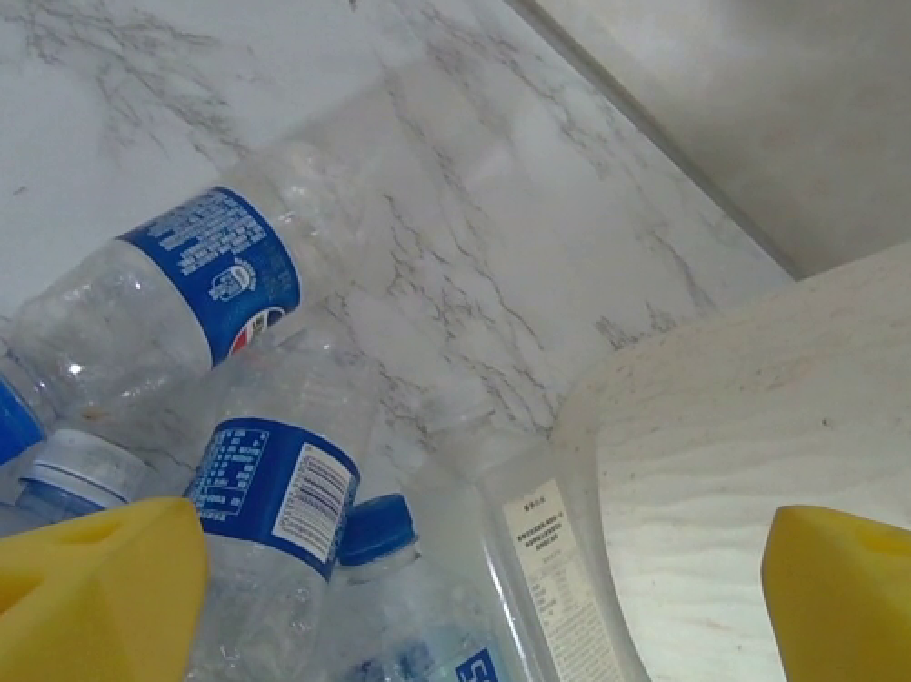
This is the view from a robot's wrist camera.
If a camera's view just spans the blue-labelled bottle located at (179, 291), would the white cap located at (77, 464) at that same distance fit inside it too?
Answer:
yes
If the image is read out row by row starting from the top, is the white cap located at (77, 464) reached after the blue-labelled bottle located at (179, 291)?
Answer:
yes
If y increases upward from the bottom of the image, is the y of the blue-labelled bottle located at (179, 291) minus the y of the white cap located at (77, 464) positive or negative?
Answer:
positive
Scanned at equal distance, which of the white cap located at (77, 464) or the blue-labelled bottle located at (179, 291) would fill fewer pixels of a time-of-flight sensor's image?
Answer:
the white cap
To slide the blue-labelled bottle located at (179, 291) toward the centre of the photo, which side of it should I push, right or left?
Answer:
left
